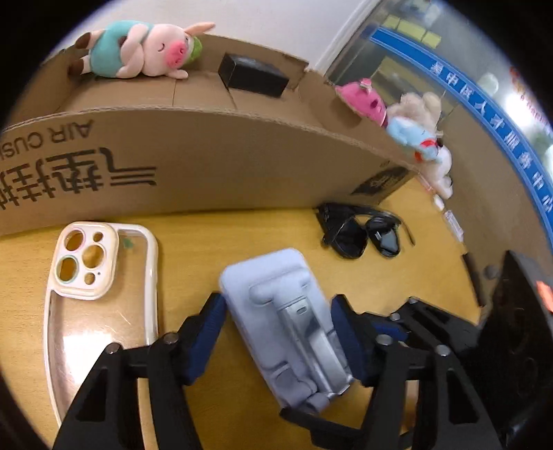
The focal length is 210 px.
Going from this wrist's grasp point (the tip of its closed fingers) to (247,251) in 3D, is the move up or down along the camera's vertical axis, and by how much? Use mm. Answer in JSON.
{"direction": "up", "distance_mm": 25}

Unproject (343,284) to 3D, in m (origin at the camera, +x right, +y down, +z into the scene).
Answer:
(0.056, 0.039, 0.170)

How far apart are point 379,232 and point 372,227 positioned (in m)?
0.011

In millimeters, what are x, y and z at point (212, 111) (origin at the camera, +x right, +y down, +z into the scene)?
(-26, -51, 72)

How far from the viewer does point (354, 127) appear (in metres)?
0.278

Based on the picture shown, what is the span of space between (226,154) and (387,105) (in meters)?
0.890

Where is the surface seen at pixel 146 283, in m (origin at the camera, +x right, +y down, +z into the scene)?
(-0.070, 0.024, 0.096)

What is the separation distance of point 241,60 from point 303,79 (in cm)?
16.7

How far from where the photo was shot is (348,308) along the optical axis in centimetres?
9.8

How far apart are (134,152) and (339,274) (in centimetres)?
17.0

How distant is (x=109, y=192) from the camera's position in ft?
0.277

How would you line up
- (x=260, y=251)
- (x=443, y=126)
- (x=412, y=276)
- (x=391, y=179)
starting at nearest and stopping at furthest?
(x=260, y=251) < (x=391, y=179) < (x=412, y=276) < (x=443, y=126)

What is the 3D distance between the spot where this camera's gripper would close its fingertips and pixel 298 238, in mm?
58

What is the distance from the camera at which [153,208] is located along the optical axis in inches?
4.47

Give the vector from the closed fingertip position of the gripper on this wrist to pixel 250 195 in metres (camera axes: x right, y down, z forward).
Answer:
(-0.018, -0.063, 0.009)

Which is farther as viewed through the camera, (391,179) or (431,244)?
(431,244)

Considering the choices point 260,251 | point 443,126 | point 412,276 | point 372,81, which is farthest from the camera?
point 372,81

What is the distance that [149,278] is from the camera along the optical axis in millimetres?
98

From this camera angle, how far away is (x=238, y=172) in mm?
113

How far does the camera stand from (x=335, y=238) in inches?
7.14

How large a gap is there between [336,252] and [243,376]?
13.0cm

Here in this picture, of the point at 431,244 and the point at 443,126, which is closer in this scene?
the point at 431,244

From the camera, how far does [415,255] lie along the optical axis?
0.261m

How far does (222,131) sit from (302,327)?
0.356 feet

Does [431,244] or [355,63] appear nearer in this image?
[431,244]

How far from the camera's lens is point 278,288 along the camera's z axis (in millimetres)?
117

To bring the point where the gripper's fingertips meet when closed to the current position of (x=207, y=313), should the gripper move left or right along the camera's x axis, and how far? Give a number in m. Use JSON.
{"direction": "left", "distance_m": 0.033}
